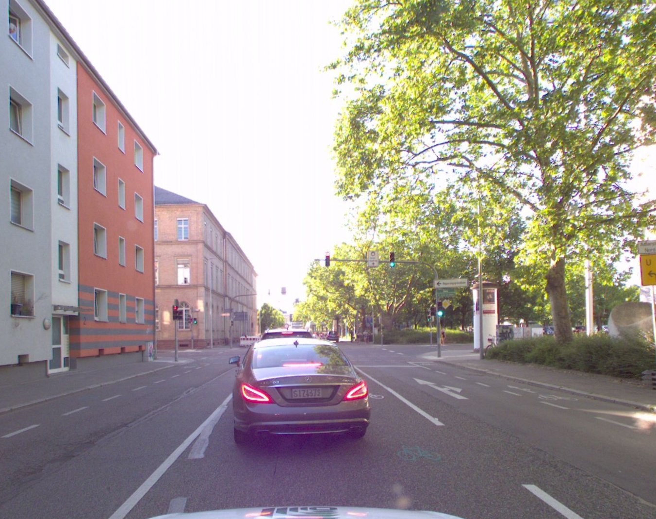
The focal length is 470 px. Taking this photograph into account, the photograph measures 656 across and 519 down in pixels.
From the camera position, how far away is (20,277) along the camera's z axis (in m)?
14.3

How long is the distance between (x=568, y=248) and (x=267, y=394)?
56.2 feet

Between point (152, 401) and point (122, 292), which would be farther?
point (122, 292)

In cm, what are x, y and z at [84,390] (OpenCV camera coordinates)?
(-707, 368, 1266)

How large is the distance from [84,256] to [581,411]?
17.5m

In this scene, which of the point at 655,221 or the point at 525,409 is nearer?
the point at 525,409

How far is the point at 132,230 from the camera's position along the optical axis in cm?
2407

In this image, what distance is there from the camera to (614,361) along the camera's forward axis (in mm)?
13370

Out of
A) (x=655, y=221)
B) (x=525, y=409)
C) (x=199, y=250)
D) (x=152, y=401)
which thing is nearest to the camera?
(x=525, y=409)

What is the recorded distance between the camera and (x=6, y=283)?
1303 cm

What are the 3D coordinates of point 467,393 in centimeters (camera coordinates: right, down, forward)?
(340, 329, 1164)

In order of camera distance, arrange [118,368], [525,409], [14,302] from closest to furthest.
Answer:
[525,409] → [14,302] → [118,368]

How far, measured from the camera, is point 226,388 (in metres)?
12.5

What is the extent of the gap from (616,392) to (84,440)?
37.1ft

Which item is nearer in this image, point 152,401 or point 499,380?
point 152,401

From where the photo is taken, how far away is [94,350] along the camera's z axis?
60.7 feet

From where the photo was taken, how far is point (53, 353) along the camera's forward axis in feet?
50.1

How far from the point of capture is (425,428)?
709cm

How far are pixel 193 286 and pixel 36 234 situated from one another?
96.2 feet

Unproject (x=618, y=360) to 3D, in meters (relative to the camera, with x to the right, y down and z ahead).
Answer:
(7.82, 2.76, 13.18)

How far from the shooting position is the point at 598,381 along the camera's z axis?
12995mm

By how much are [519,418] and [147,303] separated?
72.8 feet

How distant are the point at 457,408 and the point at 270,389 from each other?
16.4 ft
